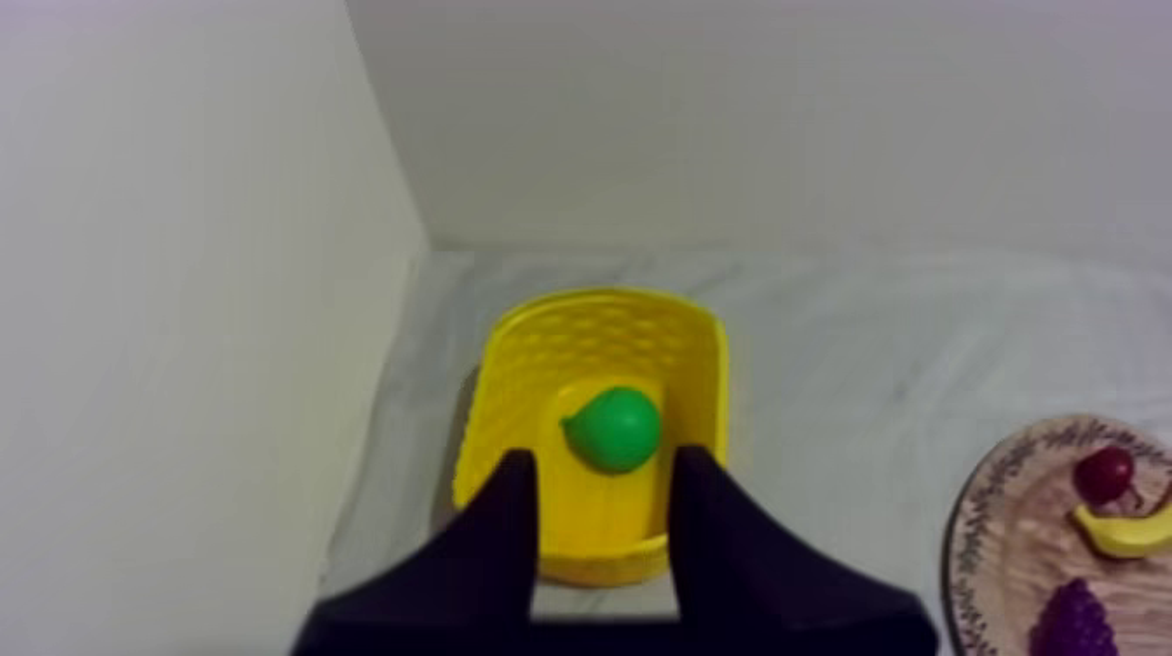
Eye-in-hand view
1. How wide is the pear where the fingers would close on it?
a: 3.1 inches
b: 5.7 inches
a
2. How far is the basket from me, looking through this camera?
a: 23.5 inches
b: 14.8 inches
a
